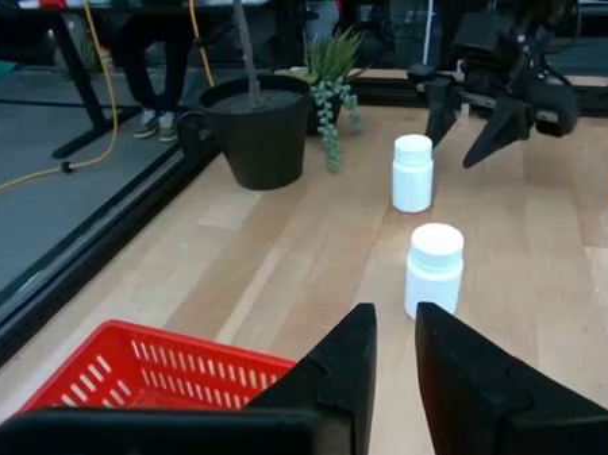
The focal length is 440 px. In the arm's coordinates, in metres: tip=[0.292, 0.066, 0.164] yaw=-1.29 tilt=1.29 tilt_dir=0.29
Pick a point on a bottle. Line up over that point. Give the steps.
Bottle: pixel (412, 146)
Spot straight below the gripper: below the picture
Gap right in the picture ≈ 0.050 m
Gap up in the picture ≈ 0.307 m
Picture right, in the arm's axes = (cos(yaw), sin(yaw)) = (cos(-1.29), sin(-1.29)) = (0.277, -0.961)
Picture up, in the arm's axes = (-sin(yaw), cos(yaw)) = (0.961, 0.277)
Move = gap right × picture right + gap up × picture up = 0.050 × (0.277, -0.961) + 0.307 × (0.961, 0.277) = (0.309, 0.037) m
Goal = tip + move = (0.292, 0.066) + (0.309, 0.037) = (0.601, 0.103) m
Length of the move = √(0.309² + 0.037²) = 0.311 m
Already lined up (within 0.02 m)? 0.311 ≥ 0.02, so no
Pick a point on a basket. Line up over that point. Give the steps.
Basket: pixel (139, 366)
Spot straight below the gripper: below the picture
Gap right in the picture ≈ -0.146 m
Gap up in the picture ≈ 0.104 m
Picture right, in the arm's axes = (cos(yaw), sin(yaw)) = (cos(-1.29), sin(-1.29)) = (0.277, -0.961)
Picture up, in the arm's axes = (-sin(yaw), cos(yaw)) = (0.961, 0.277)
Move = gap right × picture right + gap up × picture up = -0.146 × (0.277, -0.961) + 0.104 × (0.961, 0.277) = (0.060, 0.169) m
Goal = tip + move = (0.292, 0.066) + (0.060, 0.169) = (0.352, 0.235) m
Length of the move = √(0.060² + 0.169²) = 0.179 m
Already lined up (within 0.02 m)? 0.179 ≥ 0.02, so no
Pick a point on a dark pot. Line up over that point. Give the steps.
Dark pot: pixel (260, 135)
Spot straight below the gripper: below the picture
Gap right in the picture ≈ -0.098 m
Gap up in the picture ≈ 0.343 m
Picture right, in the arm's axes = (cos(yaw), sin(yaw)) = (cos(-1.29), sin(-1.29)) = (0.277, -0.961)
Picture up, in the arm's axes = (-sin(yaw), cos(yaw)) = (0.961, 0.277)
Move = gap right × picture right + gap up × picture up = -0.098 × (0.277, -0.961) + 0.343 × (0.961, 0.277) = (0.302, 0.189) m
Goal = tip + move = (0.292, 0.066) + (0.302, 0.189) = (0.594, 0.255) m
Length of the move = √(0.302² + 0.189²) = 0.356 m
Already lined up (within 0.02 m)? 0.356 ≥ 0.02, so no
